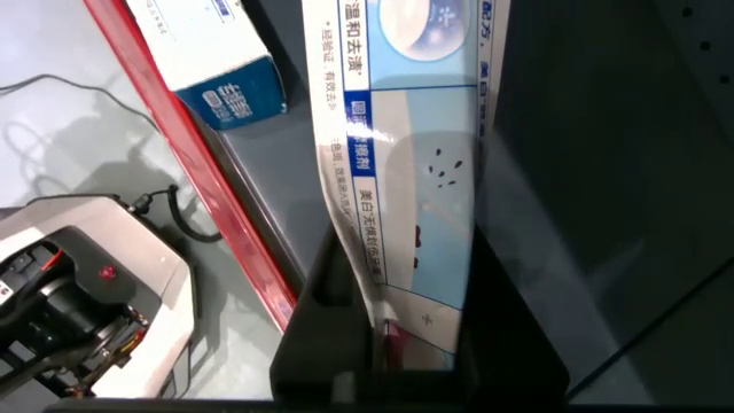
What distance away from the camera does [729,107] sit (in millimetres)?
246

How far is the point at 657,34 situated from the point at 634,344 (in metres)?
0.203

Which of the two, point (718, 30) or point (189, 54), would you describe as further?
point (718, 30)

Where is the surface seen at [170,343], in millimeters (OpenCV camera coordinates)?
(-415, 295, 832)

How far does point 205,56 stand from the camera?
14.1cm

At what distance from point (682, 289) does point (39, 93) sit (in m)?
1.451

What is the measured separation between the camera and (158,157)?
42.78 inches

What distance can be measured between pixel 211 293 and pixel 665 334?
1058 millimetres

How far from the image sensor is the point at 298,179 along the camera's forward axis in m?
0.199

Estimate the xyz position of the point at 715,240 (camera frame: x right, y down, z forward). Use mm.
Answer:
(238, 21, 251)

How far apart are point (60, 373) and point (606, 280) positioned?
109.3 centimetres

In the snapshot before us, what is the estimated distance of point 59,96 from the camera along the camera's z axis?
1084mm

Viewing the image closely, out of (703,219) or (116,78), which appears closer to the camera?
(703,219)

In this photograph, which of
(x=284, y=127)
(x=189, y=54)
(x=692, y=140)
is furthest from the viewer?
(x=692, y=140)

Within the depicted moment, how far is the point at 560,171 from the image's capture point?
0.768 feet

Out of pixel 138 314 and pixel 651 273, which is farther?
pixel 138 314

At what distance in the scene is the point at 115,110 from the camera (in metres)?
1.089

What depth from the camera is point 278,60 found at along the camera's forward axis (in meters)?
0.204

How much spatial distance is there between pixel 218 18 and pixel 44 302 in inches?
39.83

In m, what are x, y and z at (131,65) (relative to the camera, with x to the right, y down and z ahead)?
(-0.127, -0.080, 0.211)

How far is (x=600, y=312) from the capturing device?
22.9cm

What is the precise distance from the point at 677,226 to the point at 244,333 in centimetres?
105.2

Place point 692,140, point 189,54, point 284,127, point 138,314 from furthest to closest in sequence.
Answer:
point 138,314, point 692,140, point 284,127, point 189,54
